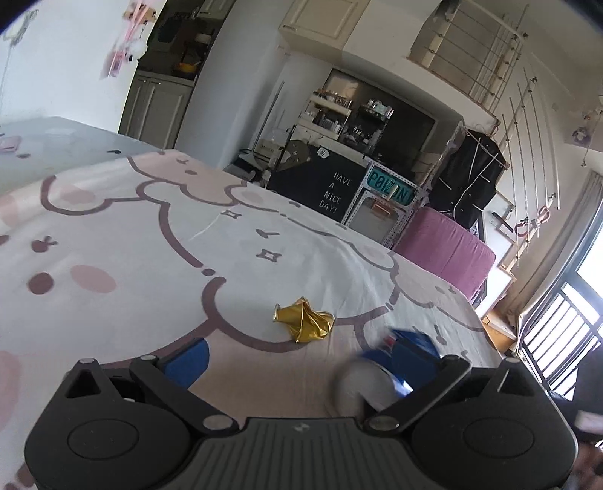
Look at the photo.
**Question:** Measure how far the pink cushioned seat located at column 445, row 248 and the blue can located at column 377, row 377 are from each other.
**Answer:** 1824 mm.

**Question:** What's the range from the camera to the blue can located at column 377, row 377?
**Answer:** 247 mm.

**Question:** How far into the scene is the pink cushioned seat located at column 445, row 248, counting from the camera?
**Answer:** 1805 mm.

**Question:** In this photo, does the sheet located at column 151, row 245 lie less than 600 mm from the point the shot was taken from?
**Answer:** Yes.

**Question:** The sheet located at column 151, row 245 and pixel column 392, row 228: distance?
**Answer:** 1935 mm.

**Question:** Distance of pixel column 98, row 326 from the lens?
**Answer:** 164 mm.

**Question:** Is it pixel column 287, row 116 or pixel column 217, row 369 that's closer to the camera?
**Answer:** Pixel column 217, row 369.

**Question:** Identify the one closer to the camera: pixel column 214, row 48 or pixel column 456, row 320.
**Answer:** Pixel column 456, row 320.

